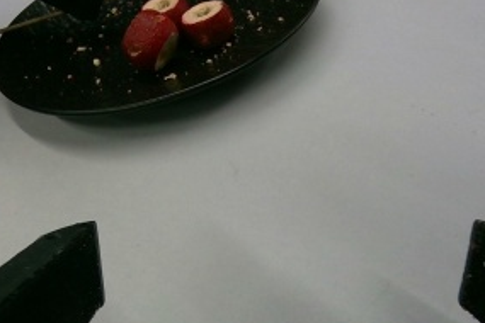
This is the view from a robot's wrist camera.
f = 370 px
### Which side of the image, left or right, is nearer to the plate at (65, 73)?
Left.

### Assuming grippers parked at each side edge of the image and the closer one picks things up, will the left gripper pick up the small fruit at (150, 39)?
Yes.

